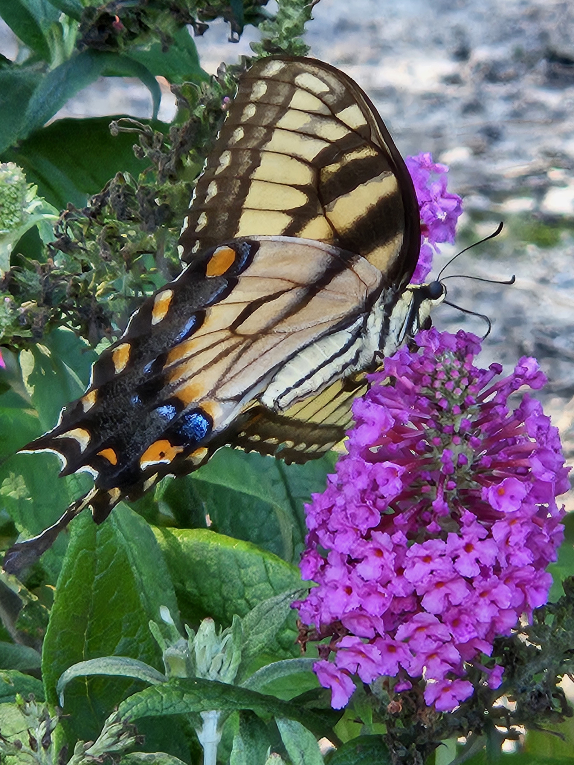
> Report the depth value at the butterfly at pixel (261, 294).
Depth: 27.3 cm.
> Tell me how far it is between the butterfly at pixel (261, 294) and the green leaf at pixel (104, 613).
Around 7.1 cm.
